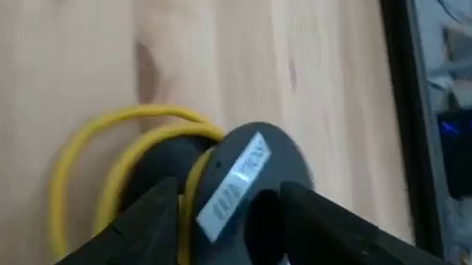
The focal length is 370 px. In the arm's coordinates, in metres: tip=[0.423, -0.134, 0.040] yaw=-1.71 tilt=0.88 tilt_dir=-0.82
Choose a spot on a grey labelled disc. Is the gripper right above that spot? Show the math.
Grey labelled disc: pixel (242, 209)
Going straight down, the gripper lands at: (232, 195)
Offset right in the image ~ 0.001 m
Offset up in the image ~ -0.004 m
Image right, in the arm's axes = (cos(yaw), sin(yaw)) = (cos(-1.71), sin(-1.71)) = (-0.139, -0.990)
Image up, in the arm's axes = (-sin(yaw), cos(yaw)) = (0.990, -0.139)
Move = offset right * image right + offset up * image up = 0.001 * (-0.139, -0.990) + (-0.004) * (0.990, -0.139) = (-0.004, 0.000) m
New position = tip + move = (0.423, -0.134) + (-0.004, 0.000) = (0.419, -0.134) m
Distance to move = sqrt((-0.004)**2 + 0.000**2) = 0.004 m
Lined up (within 0.02 m)? 0.004 < 0.02, so yes
